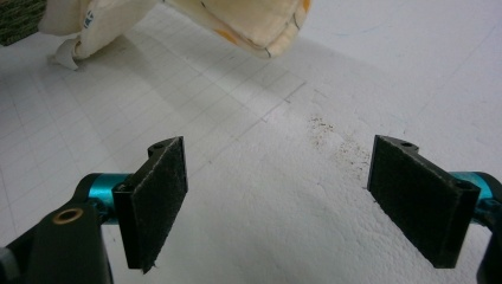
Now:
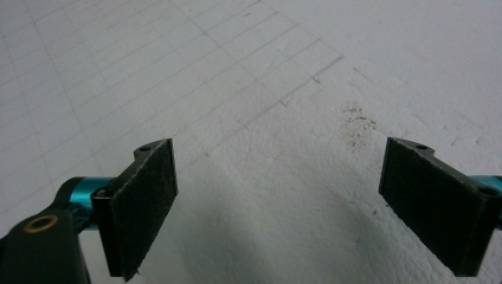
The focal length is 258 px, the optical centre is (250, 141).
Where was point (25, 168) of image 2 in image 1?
[69, 188]
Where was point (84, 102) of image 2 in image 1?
[110, 134]
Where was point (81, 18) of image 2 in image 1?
[100, 71]
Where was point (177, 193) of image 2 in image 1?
[187, 190]
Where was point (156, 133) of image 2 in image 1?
hidden
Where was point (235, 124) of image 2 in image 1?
[229, 139]
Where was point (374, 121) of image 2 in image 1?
[331, 125]
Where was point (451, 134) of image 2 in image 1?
[386, 129]
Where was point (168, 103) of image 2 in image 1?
[177, 128]
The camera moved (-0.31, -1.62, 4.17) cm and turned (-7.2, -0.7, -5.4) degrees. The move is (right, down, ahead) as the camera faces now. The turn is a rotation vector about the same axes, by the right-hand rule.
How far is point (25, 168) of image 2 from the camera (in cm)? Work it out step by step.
Same point in image 1: (69, 188)
Lens distortion: small
With the camera's turn undone = (69, 188) rotated by (7.2, 0.7, 5.4) degrees = (74, 138)
Shift in x = 74 - 25 = 49 px
Pixels from centre = 74 - 250 = -176 px
Depth = (focal length * move right - pixels from centre * move ahead) / shift = (258 * (-0.31) - (-176) * 4.17) / 49 = (-79.98 - (-733.92)) / 49 = 653.94 / 49 = 13.3 cm
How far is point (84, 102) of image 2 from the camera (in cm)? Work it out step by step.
Same point in image 1: (110, 134)
Lens distortion: small
With the camera's turn undone = (110, 134) rotated by (7.2, 0.7, 5.4) degrees = (115, 88)
Shift in x = 115 - 84 = 31 px
Pixels from centre = 115 - 250 = -135 px
Depth = (focal length * move right - pixels from centre * move ahead) / shift = (258 * (-0.31) - (-135) * 4.17) / 31 = (-79.98 - (-562.95)) / 31 = 482.97 / 31 = 15.6 cm
